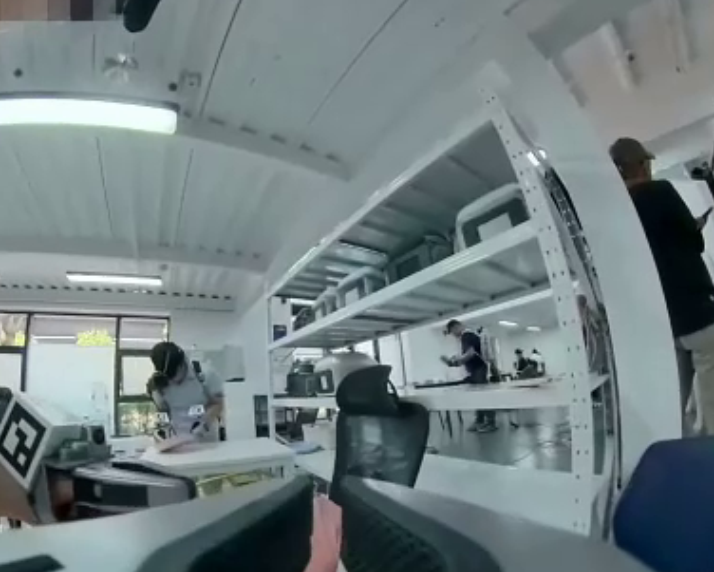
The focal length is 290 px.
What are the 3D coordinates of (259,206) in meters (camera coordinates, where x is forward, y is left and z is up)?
(2.848, 0.986, 0.844)

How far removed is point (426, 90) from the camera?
180.4 centimetres

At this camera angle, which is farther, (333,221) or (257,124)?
(333,221)

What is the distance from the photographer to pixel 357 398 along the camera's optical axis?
0.974m

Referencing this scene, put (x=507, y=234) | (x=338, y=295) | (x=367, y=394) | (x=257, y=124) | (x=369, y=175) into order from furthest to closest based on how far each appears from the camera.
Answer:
(x=369, y=175)
(x=257, y=124)
(x=338, y=295)
(x=367, y=394)
(x=507, y=234)

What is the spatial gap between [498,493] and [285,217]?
301.6 cm

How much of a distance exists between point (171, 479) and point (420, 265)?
1108mm

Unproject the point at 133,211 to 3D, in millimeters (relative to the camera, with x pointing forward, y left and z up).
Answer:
(2397, 2197, 833)

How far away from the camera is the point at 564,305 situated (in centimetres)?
62.7

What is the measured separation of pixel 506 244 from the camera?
0.776 metres

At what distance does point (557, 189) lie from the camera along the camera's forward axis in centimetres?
114.7

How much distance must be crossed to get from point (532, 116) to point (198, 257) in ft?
11.739

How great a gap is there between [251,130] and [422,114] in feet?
3.931

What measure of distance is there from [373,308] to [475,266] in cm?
49.0

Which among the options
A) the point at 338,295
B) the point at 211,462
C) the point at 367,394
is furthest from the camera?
the point at 338,295

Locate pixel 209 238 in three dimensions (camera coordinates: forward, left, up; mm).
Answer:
(3215, 1753, 620)

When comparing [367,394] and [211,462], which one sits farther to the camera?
[211,462]

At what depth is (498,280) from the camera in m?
1.116

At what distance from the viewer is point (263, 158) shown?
2.006m

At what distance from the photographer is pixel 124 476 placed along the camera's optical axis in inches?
6.38

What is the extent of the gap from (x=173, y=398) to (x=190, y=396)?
103 millimetres

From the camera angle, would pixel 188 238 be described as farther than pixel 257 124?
Yes

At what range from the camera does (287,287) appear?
6.952 feet
